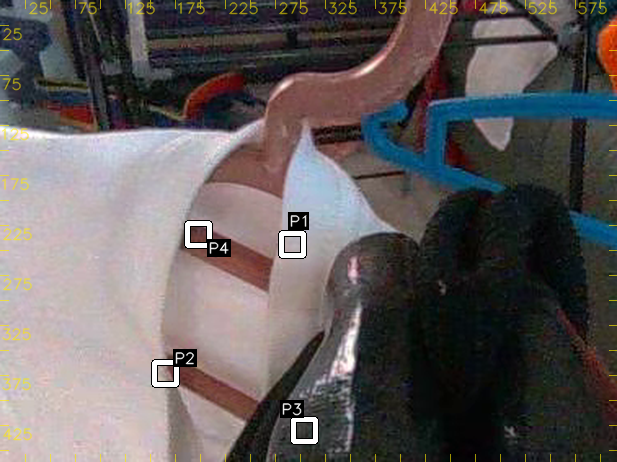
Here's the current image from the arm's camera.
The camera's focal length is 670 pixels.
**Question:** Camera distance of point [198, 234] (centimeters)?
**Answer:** I'd say 11.8 cm.

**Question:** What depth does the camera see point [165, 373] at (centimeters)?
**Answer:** Depth: 12.6 cm.

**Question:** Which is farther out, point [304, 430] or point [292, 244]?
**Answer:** Point [292, 244] is deeper.

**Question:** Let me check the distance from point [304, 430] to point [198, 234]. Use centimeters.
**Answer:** I get 6.3 cm.

